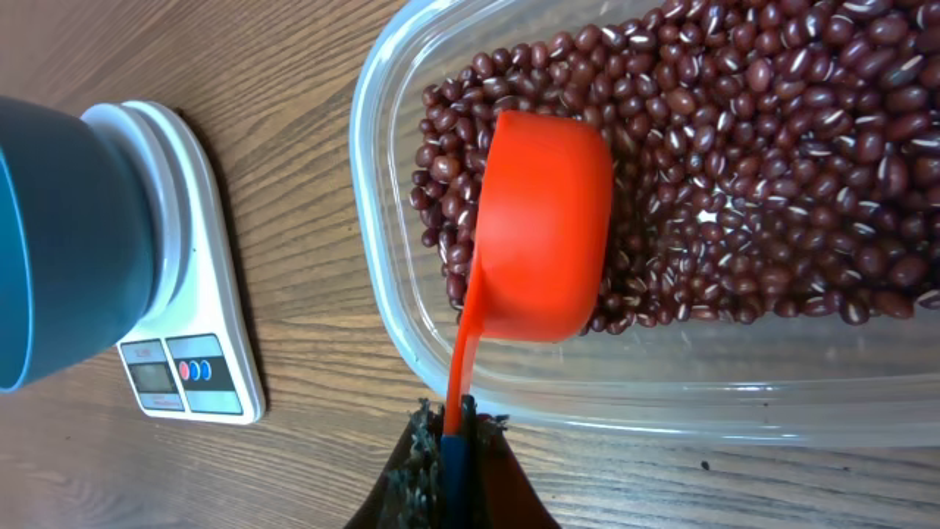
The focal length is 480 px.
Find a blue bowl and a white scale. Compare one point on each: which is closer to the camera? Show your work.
Blue bowl: at (77, 229), depth: about 23.0 cm
White scale: at (187, 359), depth: about 31.5 cm
Depths: 23.0 < 31.5
Answer: blue bowl
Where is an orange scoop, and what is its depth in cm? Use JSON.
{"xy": [544, 215], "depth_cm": 11.0}
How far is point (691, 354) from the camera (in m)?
0.166
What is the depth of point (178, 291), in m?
0.301
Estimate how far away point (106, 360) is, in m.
0.436
